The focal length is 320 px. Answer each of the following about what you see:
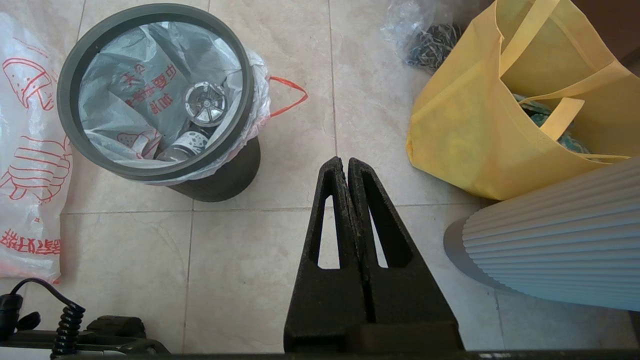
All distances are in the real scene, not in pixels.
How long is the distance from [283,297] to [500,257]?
0.39 m

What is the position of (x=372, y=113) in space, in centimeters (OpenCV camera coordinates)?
(11.3, -15.5, 72.3)

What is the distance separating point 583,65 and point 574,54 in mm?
19

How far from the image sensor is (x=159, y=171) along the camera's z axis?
16.14 inches

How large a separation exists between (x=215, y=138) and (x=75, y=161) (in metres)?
0.43

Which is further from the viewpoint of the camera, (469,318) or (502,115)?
(469,318)

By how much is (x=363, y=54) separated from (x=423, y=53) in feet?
0.45

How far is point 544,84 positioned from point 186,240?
68.4cm

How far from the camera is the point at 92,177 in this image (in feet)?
2.19

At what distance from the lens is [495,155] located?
494 mm

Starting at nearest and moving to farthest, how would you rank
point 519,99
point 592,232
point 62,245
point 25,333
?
point 592,232 → point 25,333 → point 519,99 → point 62,245

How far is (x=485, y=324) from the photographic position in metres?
0.62

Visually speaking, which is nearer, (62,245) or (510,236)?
(510,236)

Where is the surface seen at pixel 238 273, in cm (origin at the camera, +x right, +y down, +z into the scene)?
(-16.3, 17.9, 62.7)

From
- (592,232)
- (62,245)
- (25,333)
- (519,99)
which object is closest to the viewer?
(592,232)

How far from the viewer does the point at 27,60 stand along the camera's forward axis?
21.60 inches

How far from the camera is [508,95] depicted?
395mm

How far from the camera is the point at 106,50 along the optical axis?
0.46 metres

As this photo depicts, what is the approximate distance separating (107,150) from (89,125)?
48 millimetres

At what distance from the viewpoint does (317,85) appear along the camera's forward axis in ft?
2.41

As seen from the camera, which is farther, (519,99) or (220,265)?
(220,265)

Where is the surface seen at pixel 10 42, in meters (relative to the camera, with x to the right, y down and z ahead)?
(-0.534, -0.239, 0.545)

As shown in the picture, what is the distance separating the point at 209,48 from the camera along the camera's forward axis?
0.48 m
